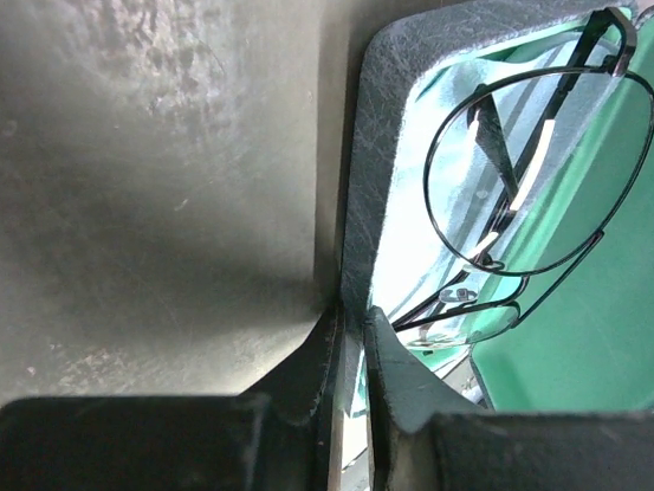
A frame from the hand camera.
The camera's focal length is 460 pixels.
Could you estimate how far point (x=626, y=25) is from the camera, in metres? 0.104m
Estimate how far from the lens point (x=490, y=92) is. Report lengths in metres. 0.108m
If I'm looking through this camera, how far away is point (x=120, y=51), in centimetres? 6.1cm
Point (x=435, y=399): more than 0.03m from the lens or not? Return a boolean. True
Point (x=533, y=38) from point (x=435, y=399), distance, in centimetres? 7.5cm
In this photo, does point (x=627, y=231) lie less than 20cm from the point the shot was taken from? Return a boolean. True
